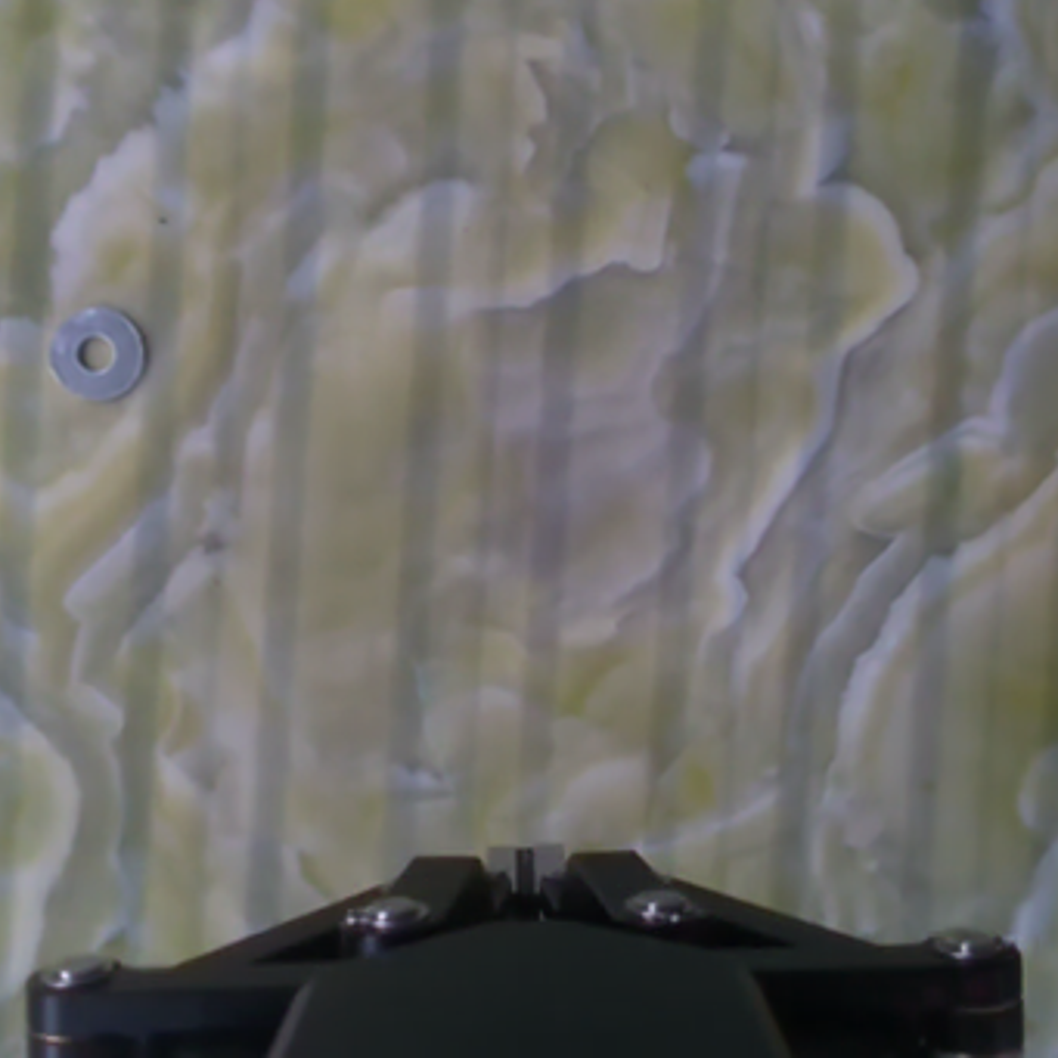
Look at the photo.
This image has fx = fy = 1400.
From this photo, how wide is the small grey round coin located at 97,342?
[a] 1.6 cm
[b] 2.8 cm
[b] 2.8 cm
